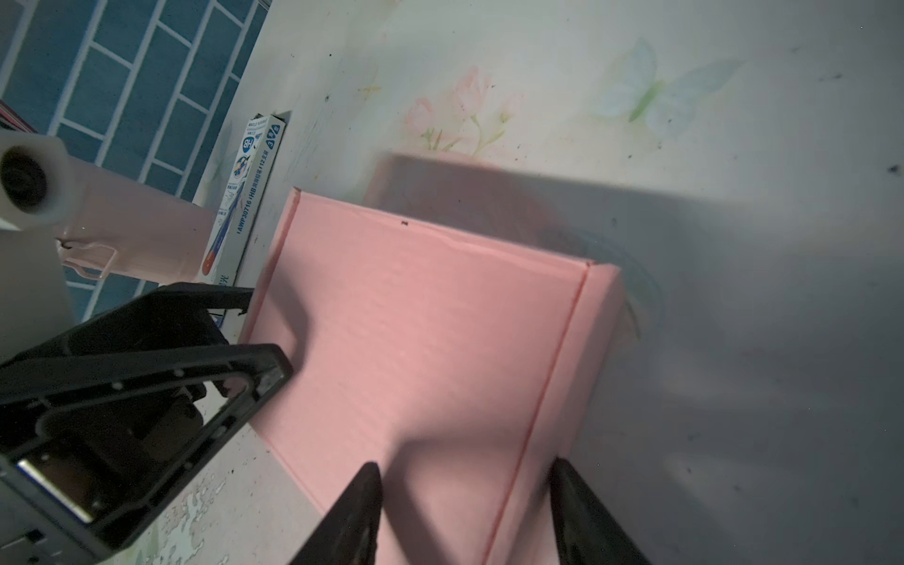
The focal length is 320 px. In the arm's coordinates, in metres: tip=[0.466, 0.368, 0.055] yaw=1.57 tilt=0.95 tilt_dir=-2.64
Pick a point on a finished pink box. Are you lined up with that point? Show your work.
Finished pink box: at (440, 332)
Spot straight below the gripper: (456, 478)
Gap right in the image: about 0.000 m
Gap up in the image: about 0.039 m
Image right, in the arm's axes = (cos(yaw), sin(yaw)) = (cos(1.57), sin(1.57)) = (0.001, 1.000)
Image up, in the arm's axes = (-sin(yaw), cos(yaw)) = (-1.000, 0.001)
Move = gap right * image right + gap up * image up = 0.000 * (0.001, 1.000) + 0.039 * (-1.000, 0.001) = (-0.039, 0.000) m
New position = tip + move = (0.466, 0.368) + (-0.039, 0.000) = (0.427, 0.368) m
Length of the move = sqrt((-0.039)^2 + 0.000^2) = 0.039 m
Lined up (within 0.02 m)? 0.039 >= 0.02, so no
